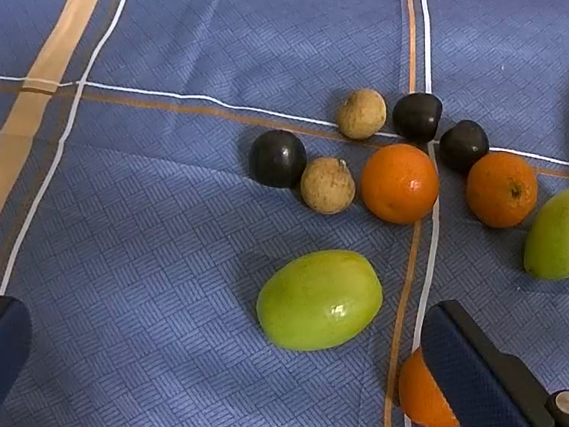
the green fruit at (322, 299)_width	5 centimetres
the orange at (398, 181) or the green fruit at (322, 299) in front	The green fruit
